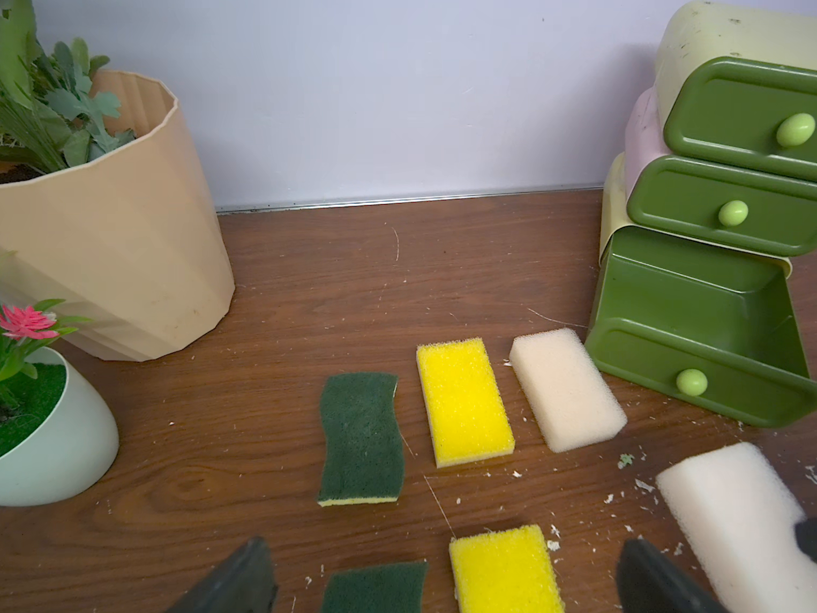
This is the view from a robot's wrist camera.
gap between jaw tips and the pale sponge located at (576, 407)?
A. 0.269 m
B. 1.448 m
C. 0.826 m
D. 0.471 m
A
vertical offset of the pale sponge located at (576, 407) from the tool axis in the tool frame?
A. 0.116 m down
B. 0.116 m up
A
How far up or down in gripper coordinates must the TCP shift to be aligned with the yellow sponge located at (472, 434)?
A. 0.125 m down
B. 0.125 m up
A
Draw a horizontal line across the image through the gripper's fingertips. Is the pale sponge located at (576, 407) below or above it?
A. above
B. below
A
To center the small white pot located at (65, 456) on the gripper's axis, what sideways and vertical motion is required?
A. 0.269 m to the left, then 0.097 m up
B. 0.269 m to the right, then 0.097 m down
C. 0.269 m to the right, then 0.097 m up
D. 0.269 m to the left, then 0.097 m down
D
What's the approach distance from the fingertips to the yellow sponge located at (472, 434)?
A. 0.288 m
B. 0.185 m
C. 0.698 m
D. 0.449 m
B
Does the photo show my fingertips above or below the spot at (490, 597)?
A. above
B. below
A
